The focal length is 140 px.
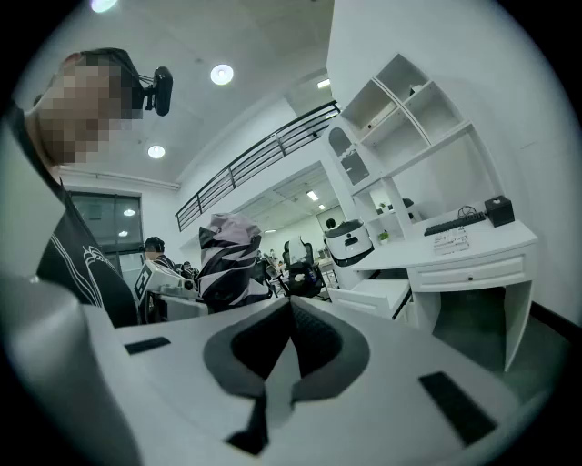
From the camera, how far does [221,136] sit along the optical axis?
3599 mm

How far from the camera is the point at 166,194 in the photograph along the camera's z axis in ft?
13.839

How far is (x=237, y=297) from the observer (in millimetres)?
170

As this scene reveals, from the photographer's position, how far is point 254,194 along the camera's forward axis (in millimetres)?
3035

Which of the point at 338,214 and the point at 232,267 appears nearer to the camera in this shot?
the point at 232,267

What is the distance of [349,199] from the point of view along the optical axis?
7.554 ft

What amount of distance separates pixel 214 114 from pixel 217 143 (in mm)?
976

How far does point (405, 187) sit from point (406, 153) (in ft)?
2.929

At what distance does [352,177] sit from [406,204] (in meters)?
1.013

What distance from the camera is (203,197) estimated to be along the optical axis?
12.701 ft

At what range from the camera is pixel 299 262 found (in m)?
1.988

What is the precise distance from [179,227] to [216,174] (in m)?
2.683

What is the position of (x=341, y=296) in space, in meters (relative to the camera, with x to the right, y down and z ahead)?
(0.274, 0.357, 0.677)

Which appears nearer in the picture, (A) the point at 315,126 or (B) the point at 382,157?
(B) the point at 382,157

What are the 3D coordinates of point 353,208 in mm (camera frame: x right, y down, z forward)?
(1102, -377, 2286)

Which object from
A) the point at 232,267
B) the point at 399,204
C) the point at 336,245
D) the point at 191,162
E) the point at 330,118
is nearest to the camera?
the point at 232,267

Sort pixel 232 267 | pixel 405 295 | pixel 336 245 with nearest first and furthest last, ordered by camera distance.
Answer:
pixel 232 267 < pixel 405 295 < pixel 336 245

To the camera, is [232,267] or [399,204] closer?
[232,267]

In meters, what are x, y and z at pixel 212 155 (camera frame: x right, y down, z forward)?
(-2.526, -2.422, 3.764)

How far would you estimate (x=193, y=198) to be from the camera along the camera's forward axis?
4.050 m

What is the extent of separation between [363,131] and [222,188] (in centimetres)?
371.2

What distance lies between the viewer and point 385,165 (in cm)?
95.6

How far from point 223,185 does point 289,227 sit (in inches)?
113.85
